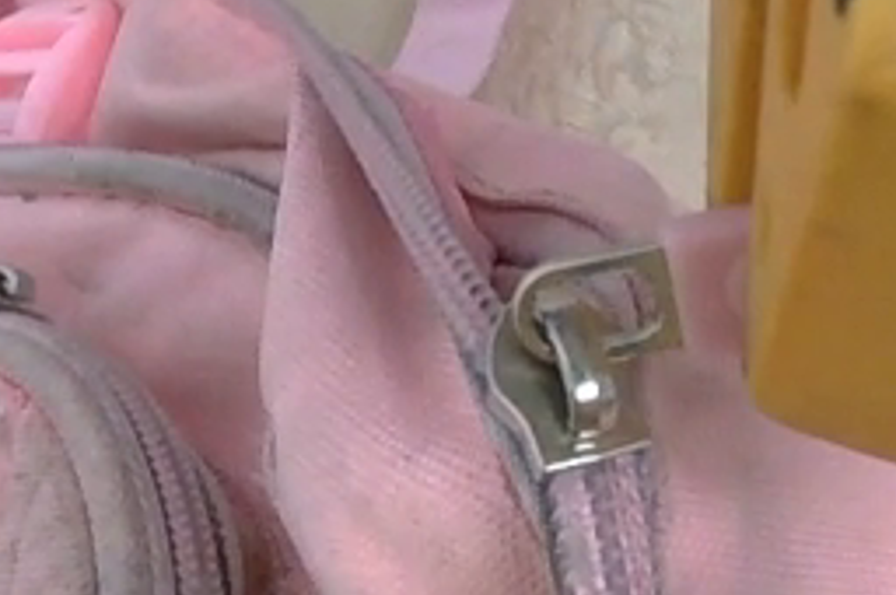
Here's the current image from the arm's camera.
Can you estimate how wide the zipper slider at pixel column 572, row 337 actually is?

15 mm

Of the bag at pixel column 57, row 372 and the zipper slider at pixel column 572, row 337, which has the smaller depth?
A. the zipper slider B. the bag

A

